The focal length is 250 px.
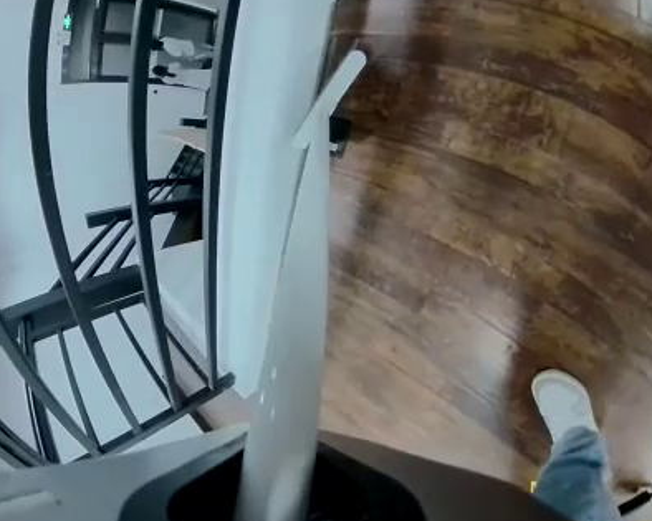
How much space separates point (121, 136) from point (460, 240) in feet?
17.350

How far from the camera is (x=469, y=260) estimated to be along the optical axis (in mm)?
492

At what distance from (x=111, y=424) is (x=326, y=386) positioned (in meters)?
2.369

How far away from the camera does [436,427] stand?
0.589 metres

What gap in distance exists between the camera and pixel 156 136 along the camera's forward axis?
391.8 centimetres

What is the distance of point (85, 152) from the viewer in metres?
3.000

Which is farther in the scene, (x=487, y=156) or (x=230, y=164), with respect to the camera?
(x=230, y=164)

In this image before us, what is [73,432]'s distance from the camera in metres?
0.392

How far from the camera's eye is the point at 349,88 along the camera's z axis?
0.550m

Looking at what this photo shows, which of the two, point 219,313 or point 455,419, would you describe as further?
point 219,313

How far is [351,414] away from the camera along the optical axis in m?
0.764

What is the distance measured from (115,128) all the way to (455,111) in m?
5.229

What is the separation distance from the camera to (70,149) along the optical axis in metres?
2.795

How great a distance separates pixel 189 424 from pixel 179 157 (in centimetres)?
464.7

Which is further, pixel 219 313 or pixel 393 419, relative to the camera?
pixel 219 313

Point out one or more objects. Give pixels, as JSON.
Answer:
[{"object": "handle", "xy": [275, 397]}]

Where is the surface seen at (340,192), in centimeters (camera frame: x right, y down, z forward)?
(3.7, -17.0, 63.1)

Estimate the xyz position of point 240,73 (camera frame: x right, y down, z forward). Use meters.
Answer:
(-0.198, -0.492, 0.560)
